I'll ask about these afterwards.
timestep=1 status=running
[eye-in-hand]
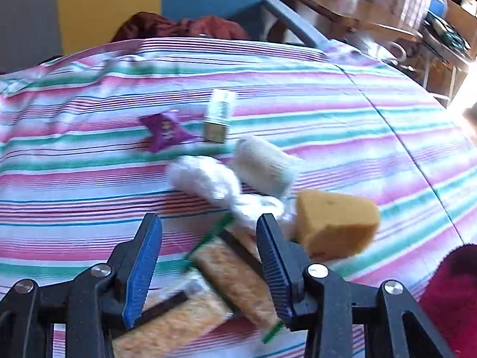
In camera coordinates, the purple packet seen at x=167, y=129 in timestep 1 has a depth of 30 cm.
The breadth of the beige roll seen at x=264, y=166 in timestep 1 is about 7 cm.
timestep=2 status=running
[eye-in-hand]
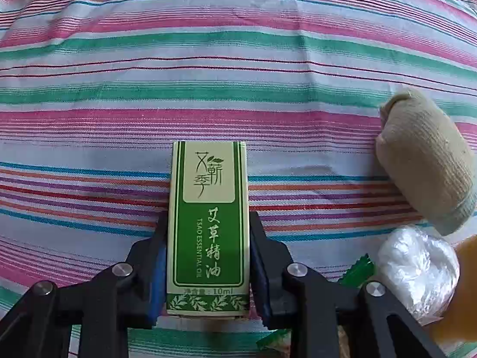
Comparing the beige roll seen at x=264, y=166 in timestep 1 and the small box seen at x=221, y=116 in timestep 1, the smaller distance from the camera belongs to the beige roll.
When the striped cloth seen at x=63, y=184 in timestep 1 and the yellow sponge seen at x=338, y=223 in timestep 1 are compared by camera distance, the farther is the striped cloth.
